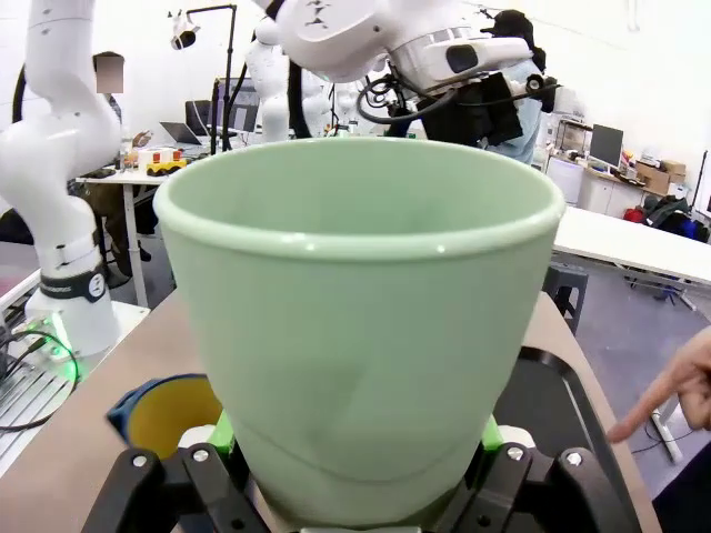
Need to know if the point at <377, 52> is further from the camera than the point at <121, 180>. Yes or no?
no
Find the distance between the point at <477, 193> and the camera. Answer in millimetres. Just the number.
102
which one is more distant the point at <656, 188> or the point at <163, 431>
point at <656, 188>
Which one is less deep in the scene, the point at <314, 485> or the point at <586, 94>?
point at <314, 485>
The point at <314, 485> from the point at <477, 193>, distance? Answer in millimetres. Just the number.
82
